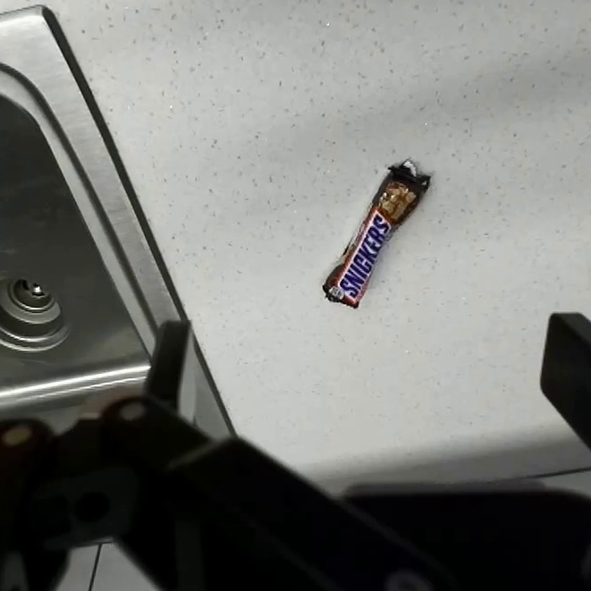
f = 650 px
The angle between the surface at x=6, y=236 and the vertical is 88 degrees.
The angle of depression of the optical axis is 53 degrees.
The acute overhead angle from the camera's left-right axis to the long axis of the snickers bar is 63 degrees.
